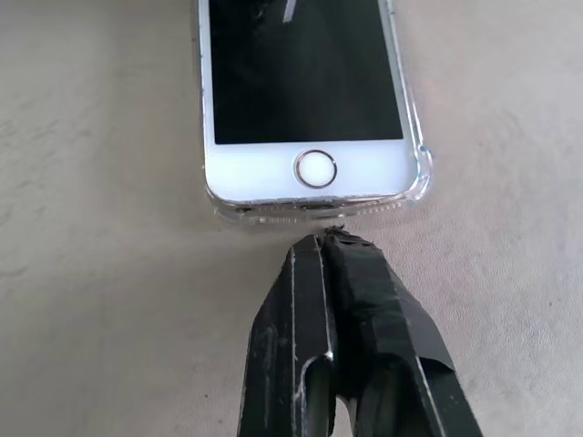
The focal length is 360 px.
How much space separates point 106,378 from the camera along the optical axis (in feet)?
0.29

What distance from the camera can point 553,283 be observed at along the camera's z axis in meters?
0.11

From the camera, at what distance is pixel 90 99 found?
103 mm

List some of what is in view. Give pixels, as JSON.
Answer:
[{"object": "clear case", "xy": [423, 184]}]

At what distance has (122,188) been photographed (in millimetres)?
98

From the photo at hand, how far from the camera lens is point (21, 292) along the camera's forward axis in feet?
0.30

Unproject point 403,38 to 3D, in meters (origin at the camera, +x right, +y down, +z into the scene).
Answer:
(0.039, -0.060, 0.119)

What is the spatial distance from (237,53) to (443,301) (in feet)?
0.30

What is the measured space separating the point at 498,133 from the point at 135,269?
0.12 m

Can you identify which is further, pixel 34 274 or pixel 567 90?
pixel 567 90

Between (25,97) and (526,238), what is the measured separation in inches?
6.08

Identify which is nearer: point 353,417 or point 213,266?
point 353,417

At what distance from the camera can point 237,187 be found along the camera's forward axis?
0.09 metres

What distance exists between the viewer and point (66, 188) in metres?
0.10

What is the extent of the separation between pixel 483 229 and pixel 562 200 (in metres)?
0.03

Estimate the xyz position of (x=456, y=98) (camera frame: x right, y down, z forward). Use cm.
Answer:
(5.6, -3.9, 11.7)

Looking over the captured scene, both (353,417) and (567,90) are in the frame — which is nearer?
(353,417)

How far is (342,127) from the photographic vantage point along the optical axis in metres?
0.10
